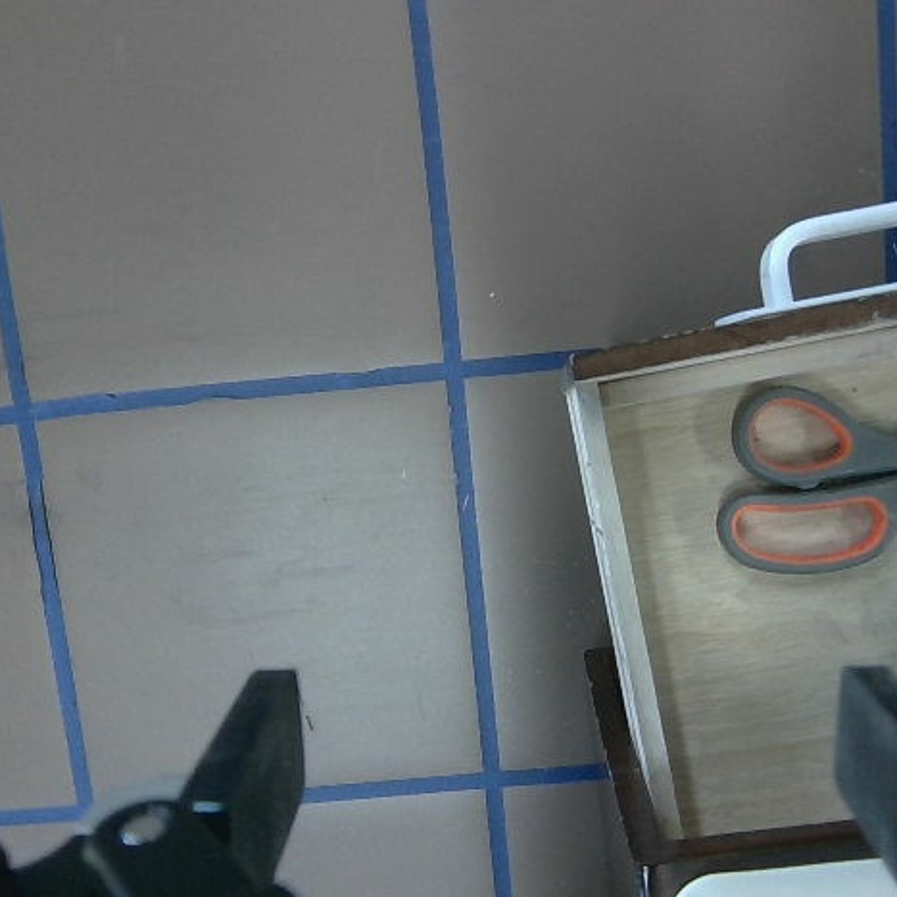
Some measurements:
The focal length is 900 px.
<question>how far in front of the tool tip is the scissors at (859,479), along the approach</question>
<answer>Roughly 8.5 in ahead of the tips.</answer>
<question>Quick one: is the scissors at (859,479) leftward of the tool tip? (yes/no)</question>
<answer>No.</answer>
